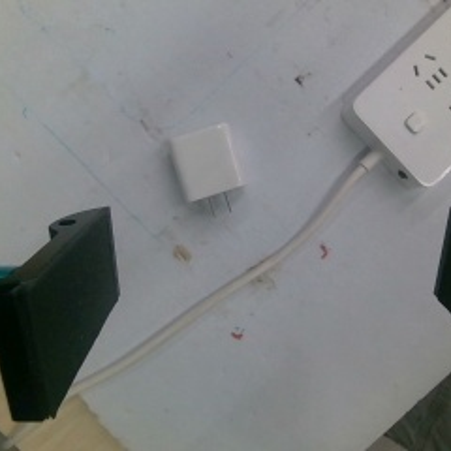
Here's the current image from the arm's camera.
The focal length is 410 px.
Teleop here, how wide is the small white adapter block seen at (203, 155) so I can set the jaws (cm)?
4.4 cm
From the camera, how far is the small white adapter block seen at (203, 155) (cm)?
30.3 cm
